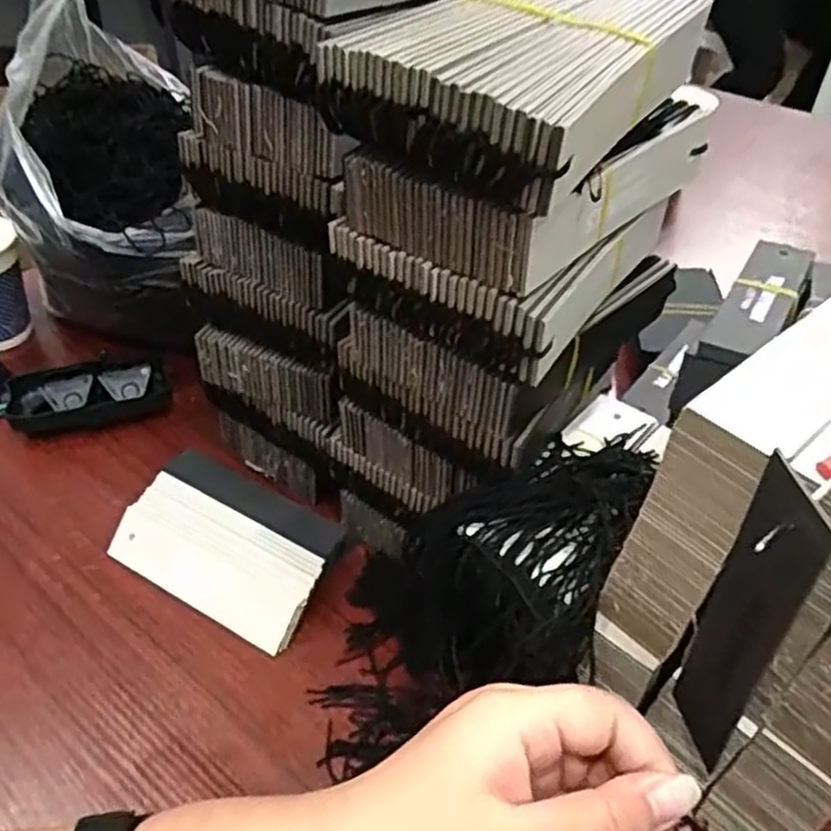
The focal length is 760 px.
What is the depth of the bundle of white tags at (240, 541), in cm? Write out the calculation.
Opposite edges: (129, 505), (308, 602)
Physical span ≈ 11.9 cm
Apparent span = √((308 − 129)² + (602 − 505)²) = 204 px
Distance = focal length × physical span ÷ apparent span = 760 × 11.9 ÷ 204 = 44.3 cm
